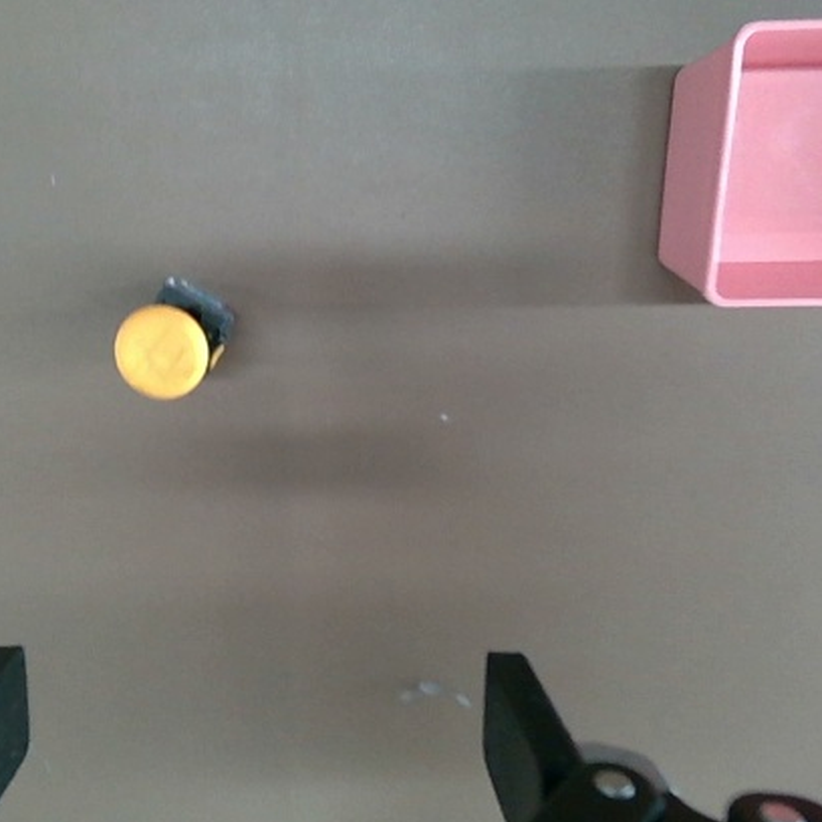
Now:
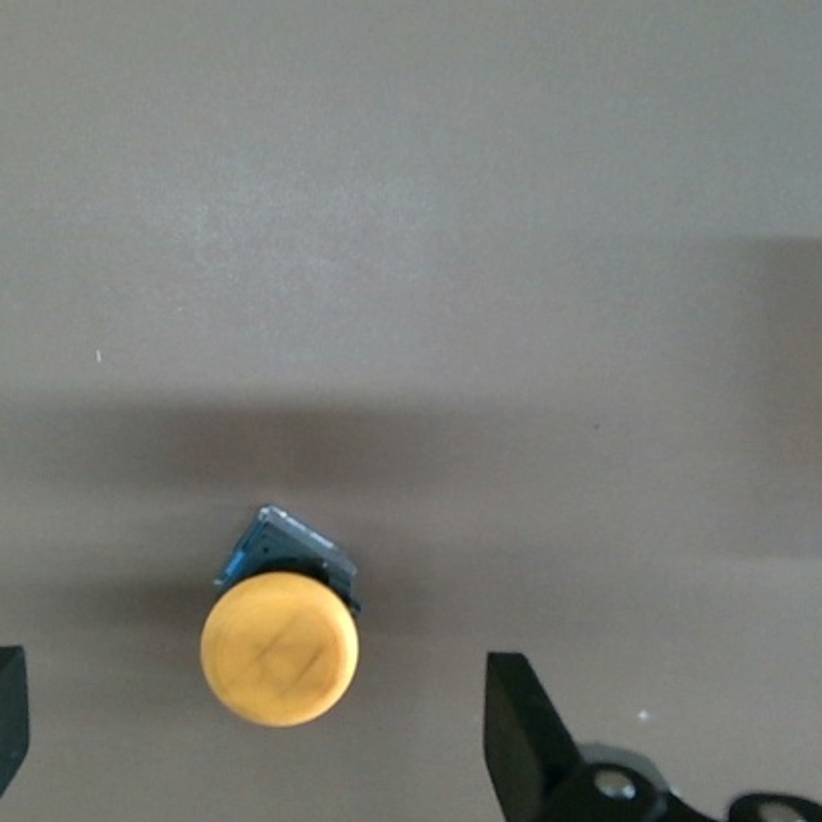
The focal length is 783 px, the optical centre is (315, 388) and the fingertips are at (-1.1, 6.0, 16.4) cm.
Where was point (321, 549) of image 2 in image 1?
[203, 302]
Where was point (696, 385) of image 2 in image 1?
[474, 184]
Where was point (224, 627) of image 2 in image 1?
[126, 336]
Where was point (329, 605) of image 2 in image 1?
[186, 324]
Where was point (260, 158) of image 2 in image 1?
[151, 27]
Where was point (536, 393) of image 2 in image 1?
[359, 193]
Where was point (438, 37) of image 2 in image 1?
out of view
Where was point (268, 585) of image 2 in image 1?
[152, 312]
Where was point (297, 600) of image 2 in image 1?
[168, 322]
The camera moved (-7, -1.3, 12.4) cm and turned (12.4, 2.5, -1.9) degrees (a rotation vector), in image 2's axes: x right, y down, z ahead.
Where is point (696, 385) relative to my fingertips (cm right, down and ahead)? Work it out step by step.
In image 1: (474, 184)
Lens distortion: small
Corrected for the turn = (474, 184) rotated by (-12.4, -2.5, 1.9) degrees = (438, 363)
Shift in x = 438 - 696 = -258 px
Pixels from centre = 438 - 315 = 123 px
Depth = (focal length * move right - pixels from centre * move ahead) / shift = (783 * (-7) - 123 * 12.4) / (-258) = (-5481 - 1525.2) / (-258) = -7006.2 / (-258) = 27.2 cm
Right of the camera = (x - centre x) * depth / focal length = (696 - 315) * 27.2 / 783 = 13.2 cm
Down from the camera = (y - centre y) * depth / focal length = (385 - 388) * 27.2 / 783 = -0.1 cm
From the fingertips = (right, down, depth) - fingertips = (13.2, -0.1, 27.2) - (-1.1, 6.0, 16.4) = (14.3, -6.1, 10.8) cm
If I closed now, would that point be between the fingertips? no
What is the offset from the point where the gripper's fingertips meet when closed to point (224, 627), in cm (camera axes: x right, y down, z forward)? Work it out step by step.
In image 1: (126, 336)
Lens distortion: small
Corrected for the turn = (126, 336) rotated by (-12.4, -2.5, 1.9) degrees = (87, 500)
Shift in x = 87 - 224 = -137 px
Pixels from centre = 87 - 315 = -228 px
Depth = (focal length * move right - pixels from centre * move ahead) / shift = (783 * (-7) - (-228) * 12.4) / (-137) = (-5481 - (-2827.2)) / (-137) = -2653.8 / (-137) = 19.4 cm
Right of the camera = (x - centre x) * depth / focal length = (224 - 315) * 19.4 / 783 = -2.3 cm
Down from the camera = (y - centre y) * depth / focal length = (627 - 388) * 19.4 / 783 = 5.9 cm
From the fingertips = (right, down, depth) - fingertips = (-2.3, 5.9, 19.4) - (-1.1, 6.0, 16.4) = (-1.2, -0.1, 3.0) cm
If I closed now, would that point be between the fingertips? no
